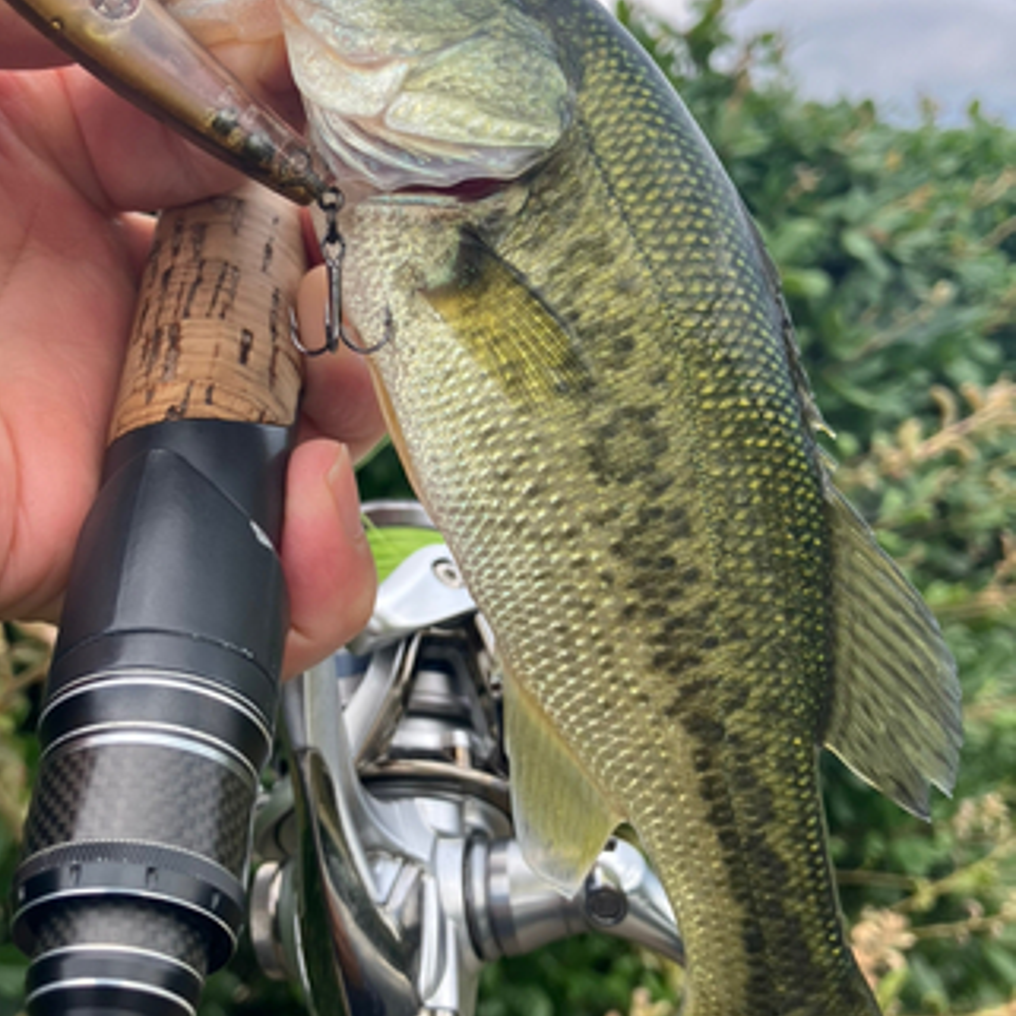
what is distance of the cork rod grip seen at (216, 318) to the camera
I need it in millimeters. 230 mm.
what is distance of the largemouth bass seen at (615, 492) to the camera
I need it in millimeters. 224 mm.
would the cork rod grip seen at (216, 318) be more than 10 mm across Yes.
